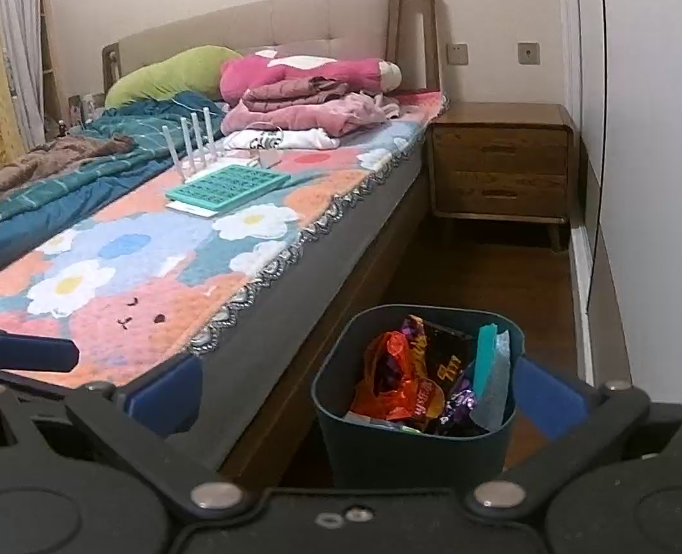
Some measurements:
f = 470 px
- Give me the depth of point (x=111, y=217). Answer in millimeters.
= 1034
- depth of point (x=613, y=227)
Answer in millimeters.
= 843
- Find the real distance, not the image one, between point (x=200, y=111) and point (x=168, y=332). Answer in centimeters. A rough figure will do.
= 141
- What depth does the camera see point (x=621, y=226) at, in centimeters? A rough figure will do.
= 77
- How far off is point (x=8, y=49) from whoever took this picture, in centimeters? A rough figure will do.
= 218
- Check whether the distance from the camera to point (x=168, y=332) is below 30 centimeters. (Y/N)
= N
